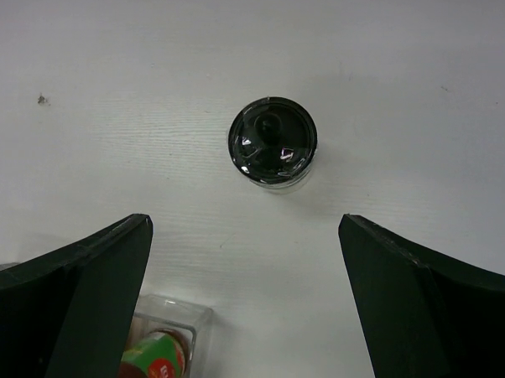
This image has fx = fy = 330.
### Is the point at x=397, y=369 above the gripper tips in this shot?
No.

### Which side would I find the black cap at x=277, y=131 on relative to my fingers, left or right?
Right, I think.

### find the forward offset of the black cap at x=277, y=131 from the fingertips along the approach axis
About 0.061 meters, forward only.

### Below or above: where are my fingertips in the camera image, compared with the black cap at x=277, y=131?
In the camera image, the fingertips are below the black cap at x=277, y=131.

